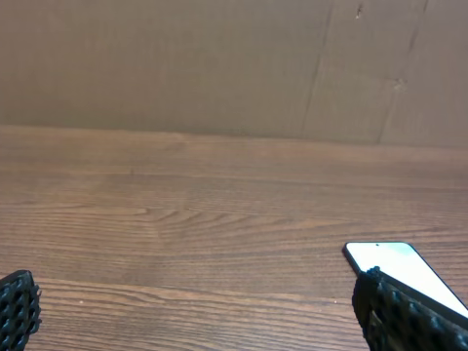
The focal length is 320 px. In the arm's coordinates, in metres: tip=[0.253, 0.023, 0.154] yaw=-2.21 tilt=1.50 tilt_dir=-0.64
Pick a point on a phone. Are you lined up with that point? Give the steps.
Phone: pixel (394, 256)
Where the gripper would land, going straight down: below the image
Offset right in the image ≈ 0.223 m
Offset up in the image ≈ 0.177 m
Image right, in the arm's axes = (cos(yaw), sin(yaw)) = (cos(-2.21), sin(-2.21)) = (-0.597, -0.803)
Image up, in the arm's axes = (-sin(yaw), cos(yaw)) = (0.803, -0.597)
Move = offset right × image right + offset up × image up = 0.223 × (-0.597, -0.803) + 0.177 × (0.803, -0.597) = (0.009, -0.285) m
Target = tip + move = (0.253, 0.023) + (0.009, -0.285) = (0.262, -0.262) m
Length of the move = √(0.009² + (-0.285)²) = 0.285 m
Lined up (within 0.02 m)? 0.285 ≥ 0.02, so no
